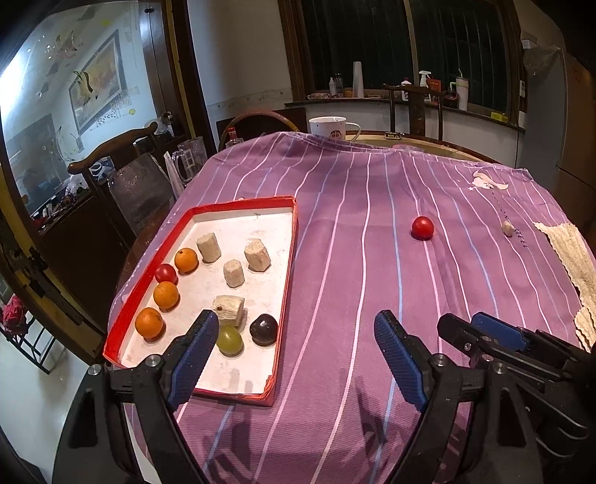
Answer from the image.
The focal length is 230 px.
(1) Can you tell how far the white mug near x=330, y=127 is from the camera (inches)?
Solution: 21.0 inches
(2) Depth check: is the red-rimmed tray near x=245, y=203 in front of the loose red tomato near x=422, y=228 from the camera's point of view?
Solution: Nope
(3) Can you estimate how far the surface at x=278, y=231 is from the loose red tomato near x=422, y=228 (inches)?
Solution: 8.3 inches
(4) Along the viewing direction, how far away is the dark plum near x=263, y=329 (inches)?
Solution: 7.8 inches
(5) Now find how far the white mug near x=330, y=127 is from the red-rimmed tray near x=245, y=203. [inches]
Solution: 13.2 inches
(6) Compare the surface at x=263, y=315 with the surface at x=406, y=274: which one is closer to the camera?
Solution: The surface at x=263, y=315
